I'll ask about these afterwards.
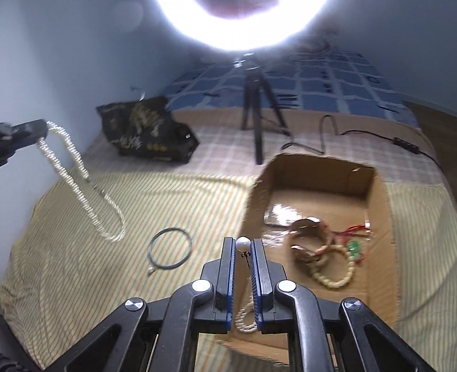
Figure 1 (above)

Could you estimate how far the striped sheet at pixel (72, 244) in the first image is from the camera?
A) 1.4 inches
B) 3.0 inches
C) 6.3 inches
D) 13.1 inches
D)
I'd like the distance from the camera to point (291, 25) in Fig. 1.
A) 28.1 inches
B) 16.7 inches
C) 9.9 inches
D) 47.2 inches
C)
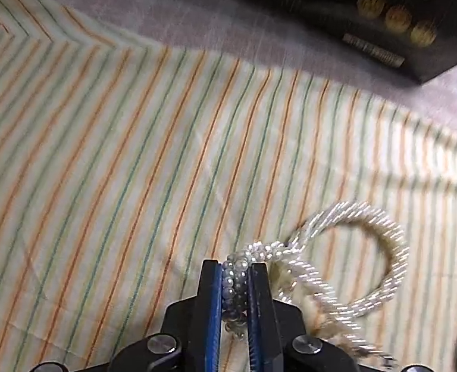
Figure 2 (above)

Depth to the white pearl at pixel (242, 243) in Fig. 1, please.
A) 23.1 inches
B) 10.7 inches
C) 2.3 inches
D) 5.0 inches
D)
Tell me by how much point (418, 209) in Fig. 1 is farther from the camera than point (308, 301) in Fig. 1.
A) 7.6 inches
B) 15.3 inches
A)
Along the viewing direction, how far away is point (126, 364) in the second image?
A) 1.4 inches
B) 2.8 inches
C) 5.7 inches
B)
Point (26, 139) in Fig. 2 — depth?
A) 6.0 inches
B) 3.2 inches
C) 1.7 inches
A)
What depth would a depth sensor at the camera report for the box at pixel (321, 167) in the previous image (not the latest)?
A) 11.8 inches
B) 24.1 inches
A)
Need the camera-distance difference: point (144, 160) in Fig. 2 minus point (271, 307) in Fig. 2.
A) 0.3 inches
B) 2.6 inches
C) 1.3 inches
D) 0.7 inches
B)
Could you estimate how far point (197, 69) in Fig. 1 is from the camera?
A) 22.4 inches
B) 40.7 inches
B)
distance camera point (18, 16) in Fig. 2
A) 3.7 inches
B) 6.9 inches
B)
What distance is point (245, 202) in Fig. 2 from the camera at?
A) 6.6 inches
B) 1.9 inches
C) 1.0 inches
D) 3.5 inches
A)
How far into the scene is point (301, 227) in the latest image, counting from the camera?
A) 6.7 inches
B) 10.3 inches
A)
